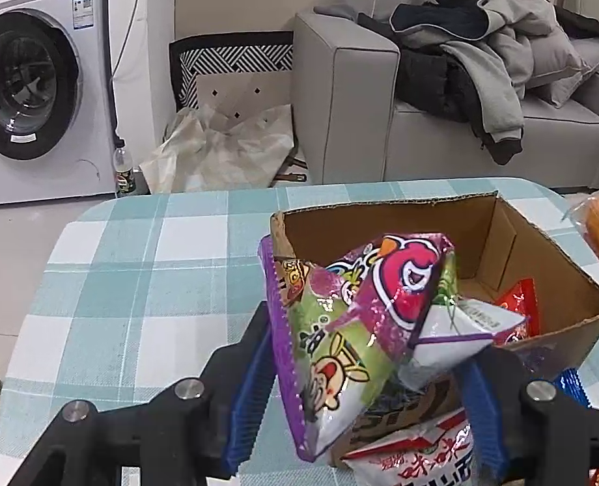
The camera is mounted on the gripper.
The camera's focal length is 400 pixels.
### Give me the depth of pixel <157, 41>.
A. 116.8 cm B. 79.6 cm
A. 116.8 cm

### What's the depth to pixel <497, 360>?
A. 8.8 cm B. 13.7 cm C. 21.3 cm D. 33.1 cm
A. 8.8 cm

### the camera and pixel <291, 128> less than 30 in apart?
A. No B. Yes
A. No

